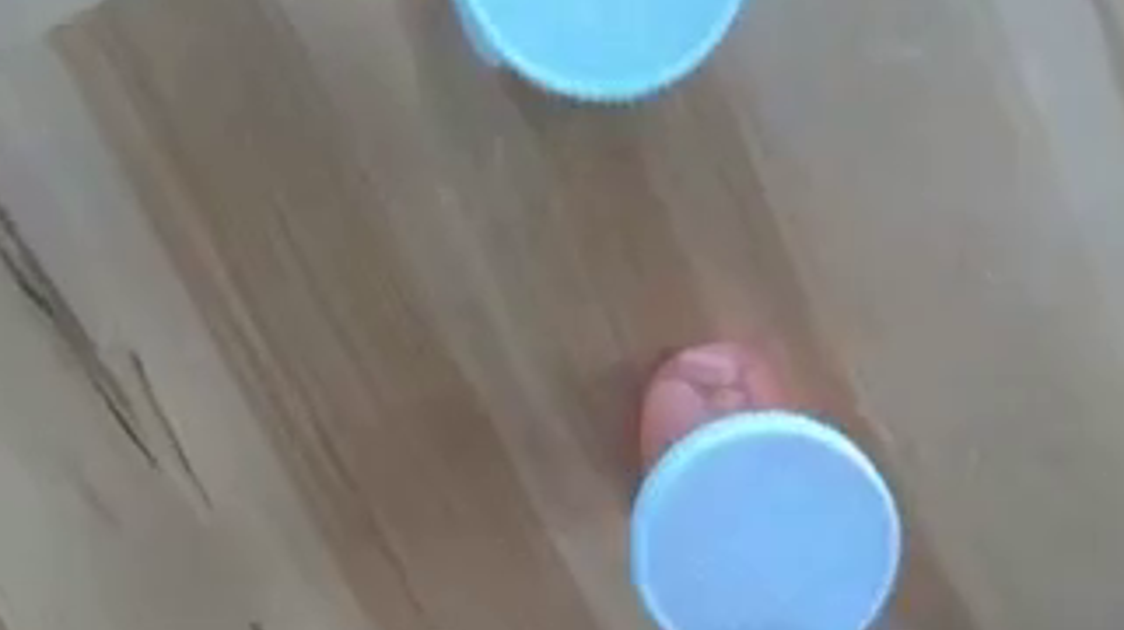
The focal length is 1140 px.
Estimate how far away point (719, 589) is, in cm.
11.4
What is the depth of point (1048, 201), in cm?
16.2
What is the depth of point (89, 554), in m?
0.18
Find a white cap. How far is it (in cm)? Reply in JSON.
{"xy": [768, 537], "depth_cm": 11.3}
